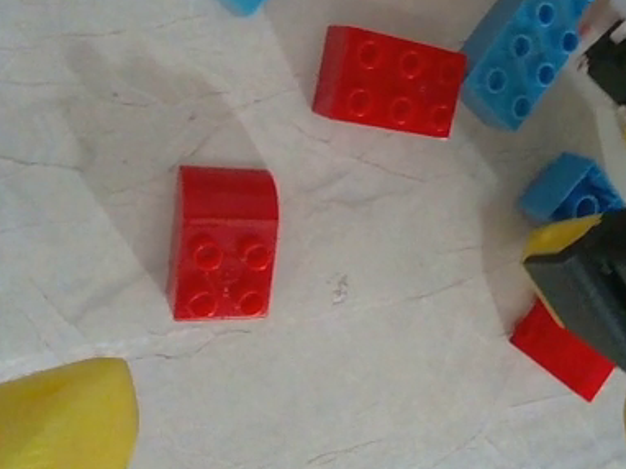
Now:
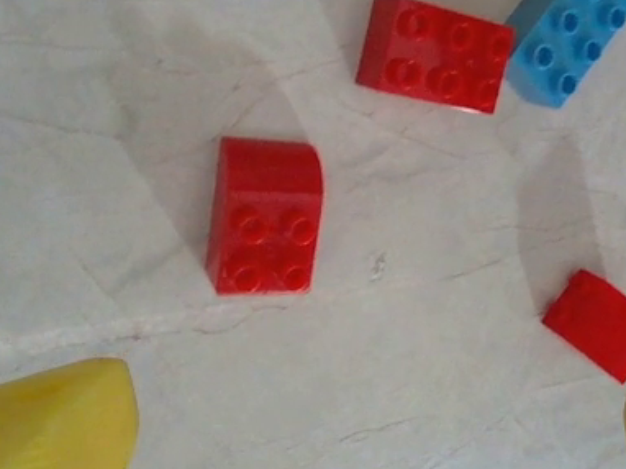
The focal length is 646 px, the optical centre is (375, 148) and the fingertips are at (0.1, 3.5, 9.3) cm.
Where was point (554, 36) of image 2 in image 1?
[506, 61]
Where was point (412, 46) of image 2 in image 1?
[364, 75]
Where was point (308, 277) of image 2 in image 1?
[266, 302]
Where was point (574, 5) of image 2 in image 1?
[525, 30]
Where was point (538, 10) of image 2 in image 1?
[489, 36]
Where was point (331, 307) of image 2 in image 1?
[294, 330]
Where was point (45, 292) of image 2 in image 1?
[6, 321]
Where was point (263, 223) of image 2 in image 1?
[219, 250]
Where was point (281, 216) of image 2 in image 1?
[238, 242]
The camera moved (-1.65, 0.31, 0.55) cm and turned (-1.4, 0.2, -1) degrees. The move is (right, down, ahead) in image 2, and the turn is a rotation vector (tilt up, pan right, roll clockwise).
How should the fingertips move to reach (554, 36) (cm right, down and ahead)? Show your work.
Match in image 1: (506, 61)
Lens distortion: small
Without the rotation = (506, 61) rotated by (1.4, -0.2, 1) degrees = (506, 47)
Parallax in x = 506 − 554 = -48 px
Pixels from centre = 506 − 375 = 131 px
Depth = (focal length × move right − pixels from centre × move ahead) ÷ parallax = (646 × (-1.65) − 131 × 0.55) ÷ (-48) = (-1065.9 − 72.05) ÷ (-48) = -1137.95 ÷ (-48) = 23.7 cm
Right of the camera = (x − centre x) × depth ÷ focal length = (554 − 375) × 23.7 ÷ 646 = 6.6 cm
Down from the camera = (y − centre y) × depth ÷ focal length = (36 − 148) × 23.7 ÷ 646 = -4.1 cm
From the fingertips = (right, down, depth) − fingertips = (6.6, -4.1, 23.7) − (0.1, 3.5, 9.3) = (6.5, -7.6, 14.4) cm
Between the fingers? no
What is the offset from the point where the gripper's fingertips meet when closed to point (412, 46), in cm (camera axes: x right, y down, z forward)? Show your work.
Match in image 1: (364, 75)
Lens distortion: small
Without the rotation = (364, 75) rotated by (1.4, -0.2, 1) degrees = (363, 59)
Parallax in x = 363 − 412 = -49 px
Pixels from centre = 363 − 375 = -12 px
Depth = (focal length × move right − pixels from centre × move ahead) ÷ parallax = (646 × (-1.65) − (-12) × 0.55) ÷ (-49) = (-1065.9 − (-6.6)) ÷ (-49) = -1059.3 ÷ (-49) = 21.6 cm
Right of the camera = (x − centre x) × depth ÷ focal length = (412 − 375) × 21.6 ÷ 646 = 1.2 cm
Down from the camera = (y − centre y) × depth ÷ focal length = (46 − 148) × 21.6 ÷ 646 = -3.4 cm
From the fingertips = (right, down, depth) − fingertips = (1.2, -3.4, 21.6) − (0.1, 3.5, 9.3) = (1.1, -6.9, 12.3) cm
Between the fingers? no
